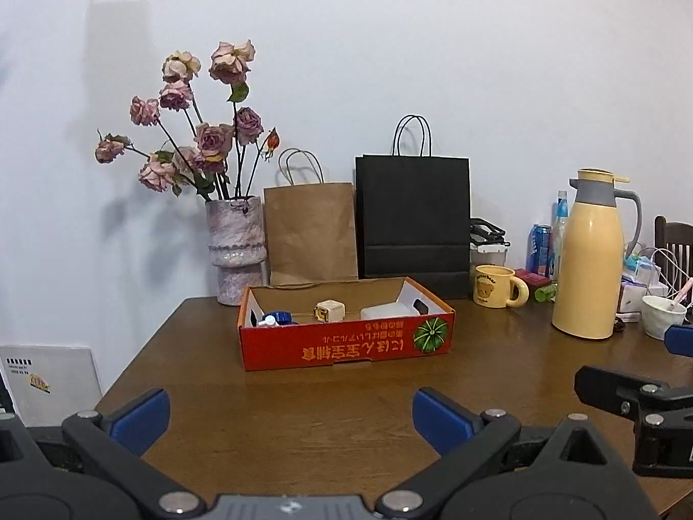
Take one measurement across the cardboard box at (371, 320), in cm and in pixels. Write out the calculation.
Physical size ≈ 32.2 cm
Edge pixels: (238, 330), (454, 314)
Apparent size = √((454 - 238)² + (330 - 314)²) = 217 px
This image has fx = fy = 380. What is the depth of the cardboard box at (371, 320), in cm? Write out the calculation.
Distance from the camera = focal length × physical size / apparent size = 380 × 32.2 / 217 = 56.4 cm
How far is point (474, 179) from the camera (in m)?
0.87
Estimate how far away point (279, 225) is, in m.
0.87
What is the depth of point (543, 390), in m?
0.43
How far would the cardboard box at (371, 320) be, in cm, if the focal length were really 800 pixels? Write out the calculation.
Distance from the camera = focal length × physical size / apparent size = 800 × 32.2 / 217 = 118.7 cm
